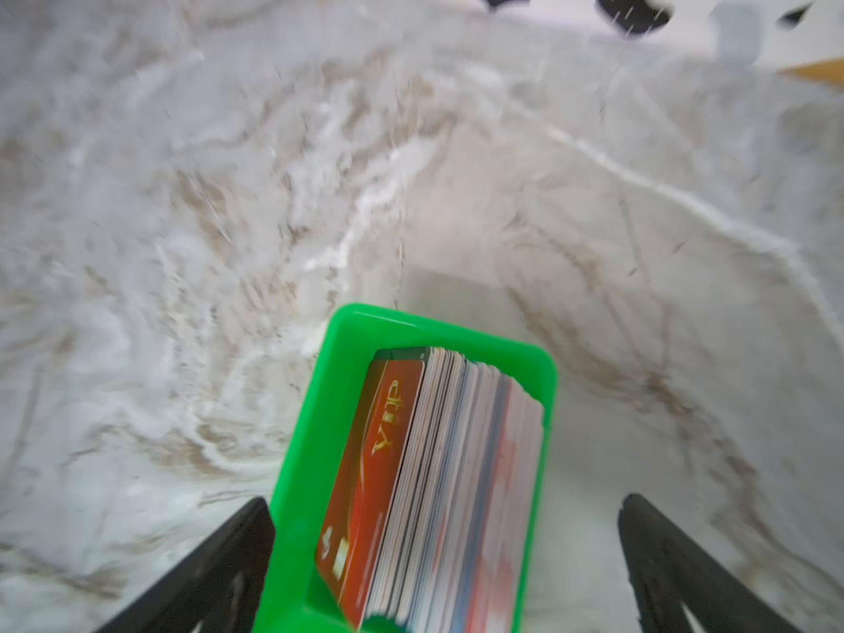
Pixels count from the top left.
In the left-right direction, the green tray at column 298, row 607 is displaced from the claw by 6.4 cm left.
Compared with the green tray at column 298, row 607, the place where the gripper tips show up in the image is higher.
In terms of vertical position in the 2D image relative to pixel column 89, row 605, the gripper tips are further up.
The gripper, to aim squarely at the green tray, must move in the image down.
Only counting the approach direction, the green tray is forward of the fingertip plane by 1.9 cm.
